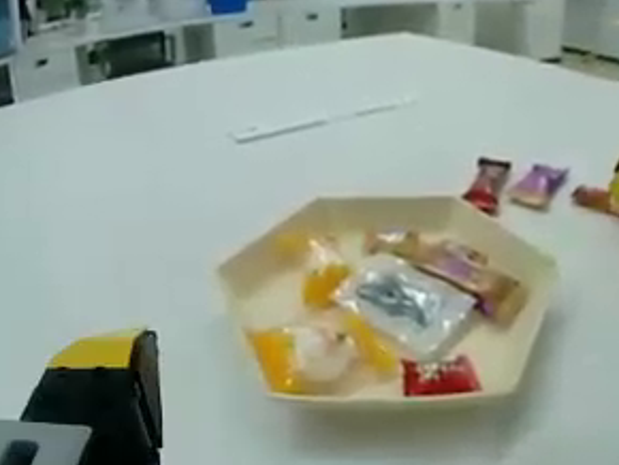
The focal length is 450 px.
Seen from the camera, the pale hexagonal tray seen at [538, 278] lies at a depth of 272 mm.
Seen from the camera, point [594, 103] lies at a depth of 622 mm.
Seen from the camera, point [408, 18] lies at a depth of 3086 mm.
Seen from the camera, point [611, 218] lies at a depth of 347 mm.
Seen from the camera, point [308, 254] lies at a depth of 338 mm.
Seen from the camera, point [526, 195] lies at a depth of 390 mm.
